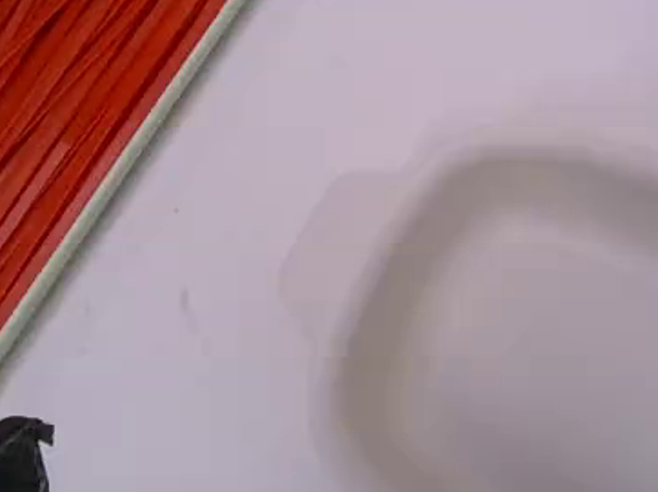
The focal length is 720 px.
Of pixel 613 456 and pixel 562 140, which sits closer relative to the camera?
pixel 613 456

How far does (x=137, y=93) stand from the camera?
313 mm

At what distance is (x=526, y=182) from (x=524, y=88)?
58 mm

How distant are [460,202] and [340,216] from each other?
0.176 ft

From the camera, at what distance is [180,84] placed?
0.313 metres

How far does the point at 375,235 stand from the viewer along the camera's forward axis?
0.781 ft

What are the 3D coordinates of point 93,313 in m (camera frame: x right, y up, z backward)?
(-0.093, -0.026, -0.296)

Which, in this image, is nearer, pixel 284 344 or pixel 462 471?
pixel 462 471

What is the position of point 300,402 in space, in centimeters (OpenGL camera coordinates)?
(-1.0, -5.7, -26.7)

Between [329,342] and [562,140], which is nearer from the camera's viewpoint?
[329,342]

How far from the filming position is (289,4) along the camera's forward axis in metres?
0.327

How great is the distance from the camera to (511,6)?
30.4cm

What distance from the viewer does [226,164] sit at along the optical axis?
1.002ft

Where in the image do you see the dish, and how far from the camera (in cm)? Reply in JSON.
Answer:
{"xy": [622, 367], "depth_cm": 24.4}

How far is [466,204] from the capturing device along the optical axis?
257 mm

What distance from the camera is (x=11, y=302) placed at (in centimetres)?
29.3

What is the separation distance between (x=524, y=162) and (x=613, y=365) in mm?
77

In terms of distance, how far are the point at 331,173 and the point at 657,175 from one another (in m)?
0.127
